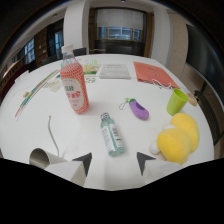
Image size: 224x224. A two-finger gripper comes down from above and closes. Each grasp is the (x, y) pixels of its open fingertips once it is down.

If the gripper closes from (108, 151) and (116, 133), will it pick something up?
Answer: No

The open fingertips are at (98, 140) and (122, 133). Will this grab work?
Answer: Yes

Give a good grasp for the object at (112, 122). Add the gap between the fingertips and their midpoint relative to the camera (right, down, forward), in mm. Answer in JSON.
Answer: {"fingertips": [[98, 136], [119, 131]], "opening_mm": 59, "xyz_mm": [-7, 57, 228]}

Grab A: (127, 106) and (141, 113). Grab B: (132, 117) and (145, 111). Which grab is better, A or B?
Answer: B

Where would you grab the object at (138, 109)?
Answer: [[131, 120], [150, 113]]

